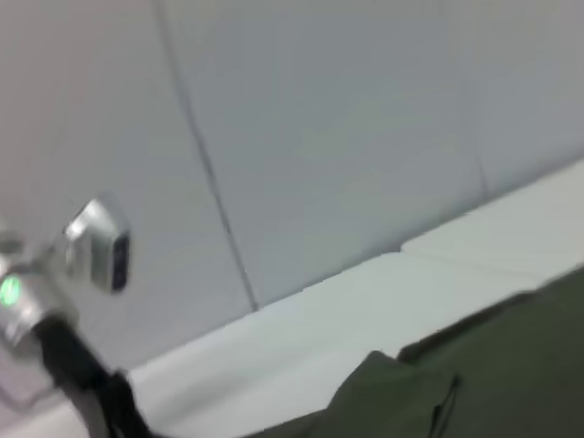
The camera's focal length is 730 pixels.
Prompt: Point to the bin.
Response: I don't see any bin in this image.

Prompt: Point to a pale wall.
Response: 340,82

Prompt: Work out which of the cloth near 522,410 and the point at 555,268 is closer to the camera.
Response: The cloth near 522,410 sits closer.

